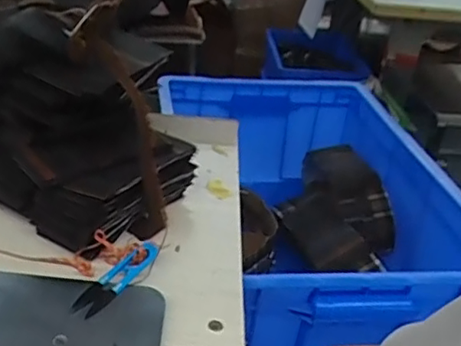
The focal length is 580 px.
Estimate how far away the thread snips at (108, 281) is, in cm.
51.7
